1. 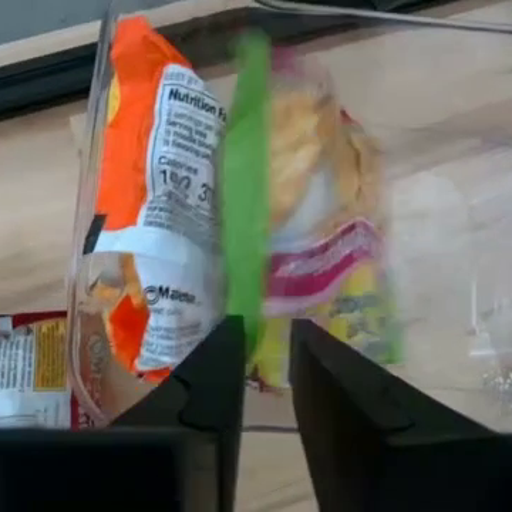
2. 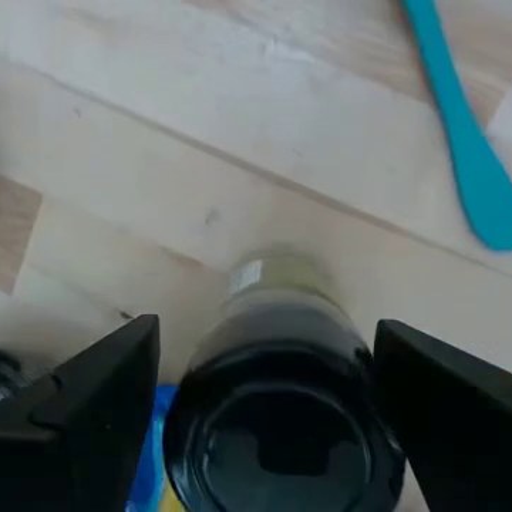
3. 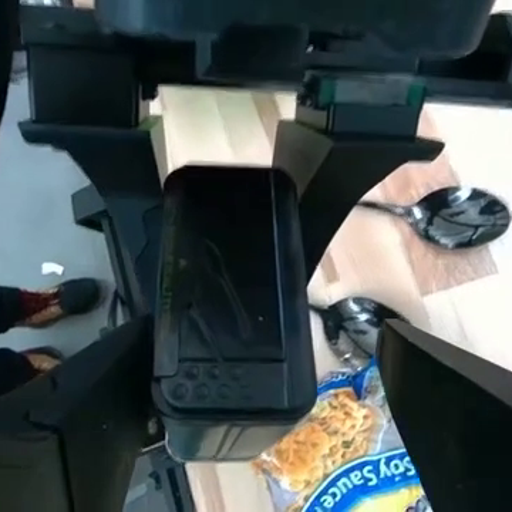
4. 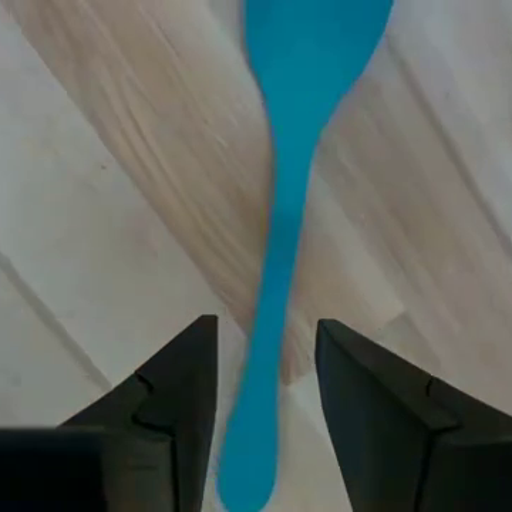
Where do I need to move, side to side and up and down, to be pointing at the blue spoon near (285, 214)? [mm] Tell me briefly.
Move 6 millimeters right and 22 millimeters up.
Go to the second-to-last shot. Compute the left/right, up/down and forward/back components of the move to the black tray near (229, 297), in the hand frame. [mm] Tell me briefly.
Approximately 10 millimeters left, 17 millimeters up and 14 millimeters back.
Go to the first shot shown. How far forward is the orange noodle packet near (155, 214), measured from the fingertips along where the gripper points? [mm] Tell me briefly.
35 millimeters in the pointing direction.
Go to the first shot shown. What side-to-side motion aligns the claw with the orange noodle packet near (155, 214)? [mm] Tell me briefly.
Roughly 31 millimeters left for the orange noodle packet near (155, 214).
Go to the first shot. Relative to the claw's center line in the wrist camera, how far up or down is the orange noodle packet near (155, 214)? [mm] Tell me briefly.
Nudge it 21 millimeters up.
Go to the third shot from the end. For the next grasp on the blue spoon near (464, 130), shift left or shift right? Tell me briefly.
Going by the photo, right.
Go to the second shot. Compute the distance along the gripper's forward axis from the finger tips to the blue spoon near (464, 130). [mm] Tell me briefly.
That'd be 74 millimeters.
